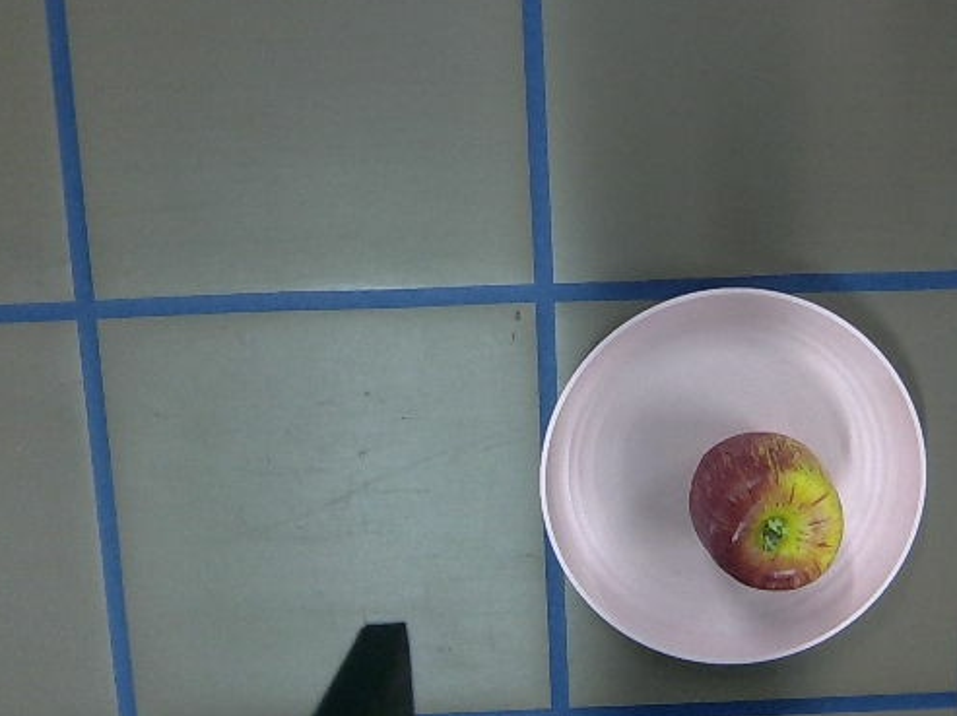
(1) Do we move right or left to line up with the apple near x=767, y=513?
Solution: Right, as far as I can tell.
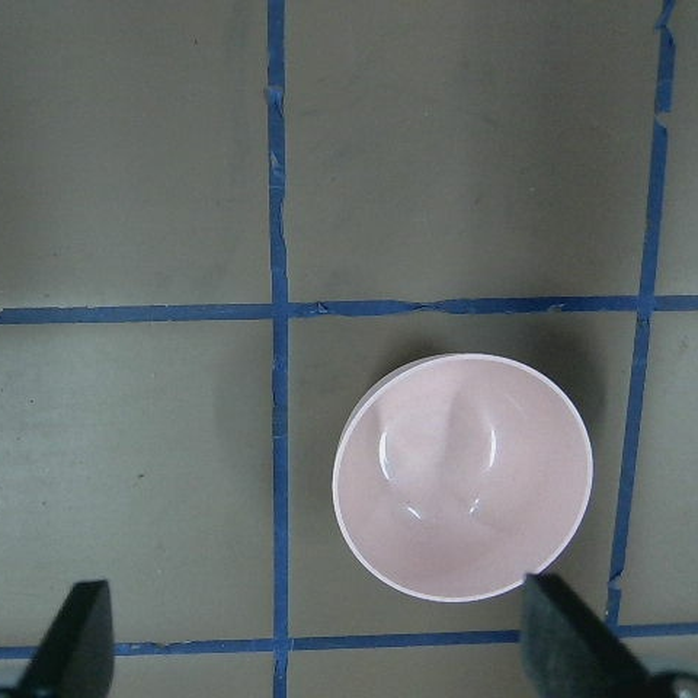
(2) Do we move right or left to line up with the bowl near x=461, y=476?
Solution: Right, as far as I can tell.
